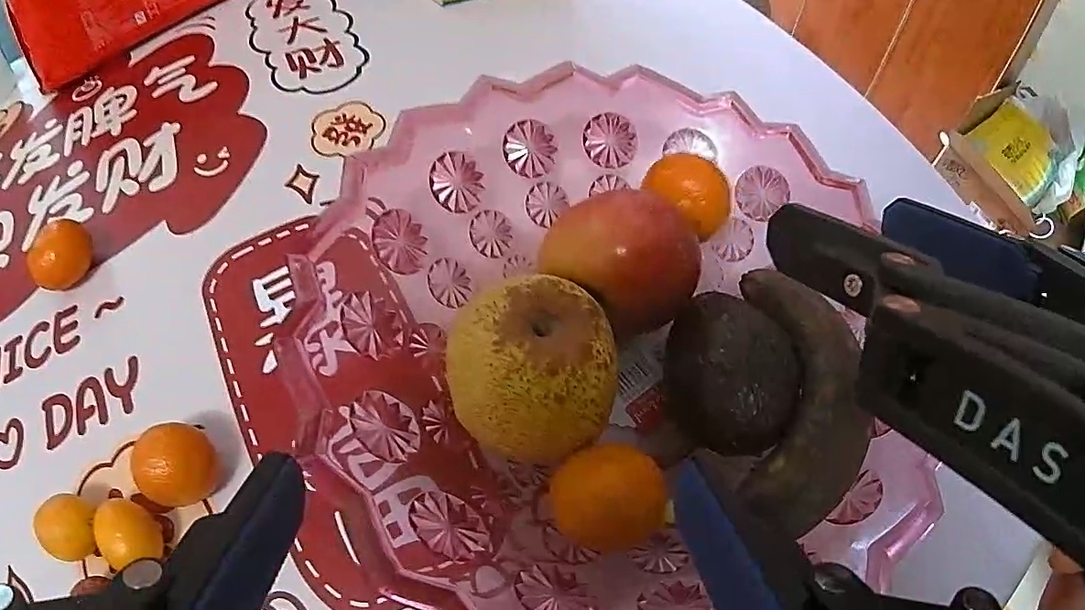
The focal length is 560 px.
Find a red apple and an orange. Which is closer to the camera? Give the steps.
Red apple: pixel (624, 244), depth ≈ 22.0 cm
Orange: pixel (610, 492), depth ≈ 17.6 cm
Depths: 17.6 < 22.0
Answer: orange
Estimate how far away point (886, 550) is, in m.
0.15
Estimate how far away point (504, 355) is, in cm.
18.9
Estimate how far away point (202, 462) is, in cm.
21.0
